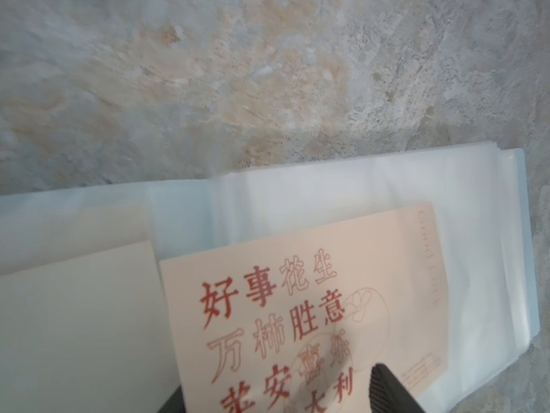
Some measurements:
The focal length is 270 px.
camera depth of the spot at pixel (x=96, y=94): 11.0 cm.
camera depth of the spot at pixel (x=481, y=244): 17.2 cm.
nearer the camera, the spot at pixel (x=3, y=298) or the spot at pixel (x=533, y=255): The spot at pixel (x=3, y=298).
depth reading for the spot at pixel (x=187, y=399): 7.3 cm.
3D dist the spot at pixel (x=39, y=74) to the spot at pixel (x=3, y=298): 7.2 cm.
